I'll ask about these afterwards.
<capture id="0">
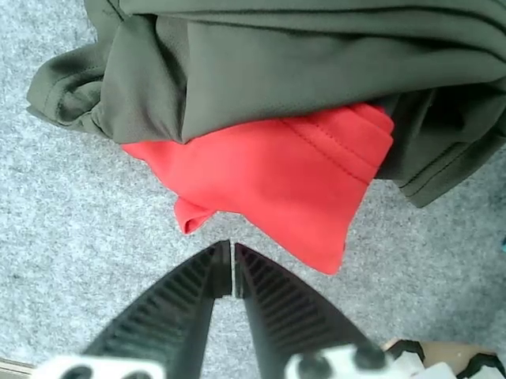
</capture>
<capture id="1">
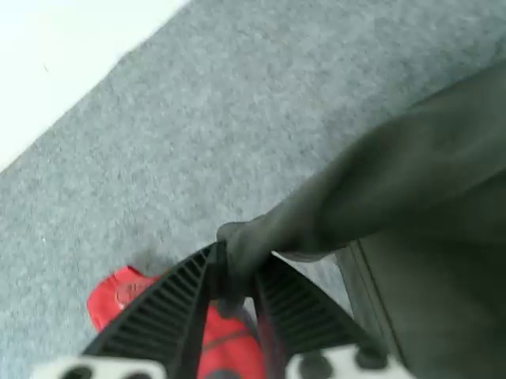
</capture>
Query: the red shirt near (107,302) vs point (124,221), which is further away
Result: point (124,221)
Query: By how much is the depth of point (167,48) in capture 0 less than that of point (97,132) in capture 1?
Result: 9 inches
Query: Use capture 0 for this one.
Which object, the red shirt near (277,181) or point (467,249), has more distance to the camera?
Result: point (467,249)
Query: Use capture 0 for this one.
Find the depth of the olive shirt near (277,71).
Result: 5 inches
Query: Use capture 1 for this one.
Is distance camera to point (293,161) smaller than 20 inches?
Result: yes
